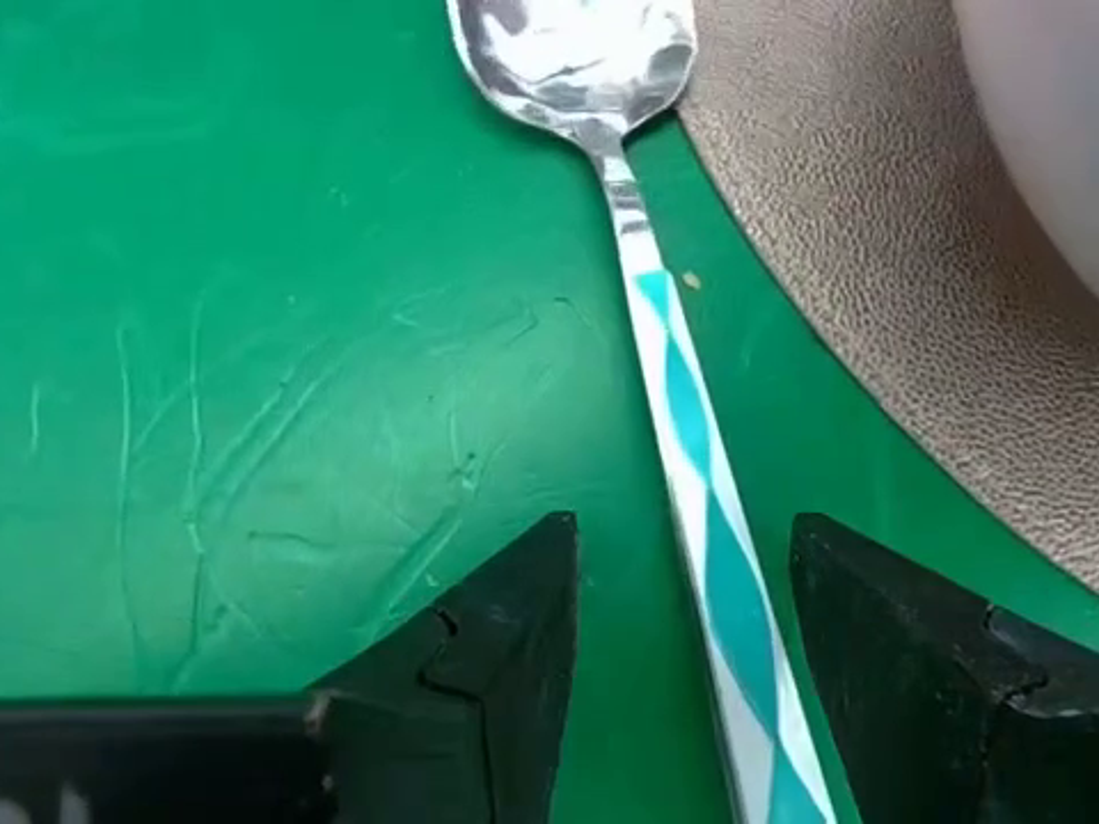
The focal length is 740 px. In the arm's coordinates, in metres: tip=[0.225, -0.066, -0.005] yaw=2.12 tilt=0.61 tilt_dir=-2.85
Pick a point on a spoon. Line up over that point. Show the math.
Spoon: pixel (665, 365)
Where the gripper would land: (679, 550)
Error right in the image ~ -0.002 m
Error up in the image ~ 0.029 m
Image right, in the arm's axes = (cos(yaw), sin(yaw)) = (cos(2.12), sin(2.12)) = (-0.522, 0.853)
Image up, in the arm's axes = (-sin(yaw), cos(yaw)) = (-0.853, -0.522)
Move = error right * image right + error up * image up = -0.002 * (-0.522, 0.853) + 0.029 * (-0.853, -0.522) = (-0.024, -0.017) m
Goal = tip + move = (0.225, -0.066) + (-0.024, -0.017) = (0.201, -0.083) m
Length of the move = sqrt((-0.024)**2 + (-0.017)**2) = 0.029 m
Already lined up (within 0.02 m)? 0.029 >= 0.02, so no
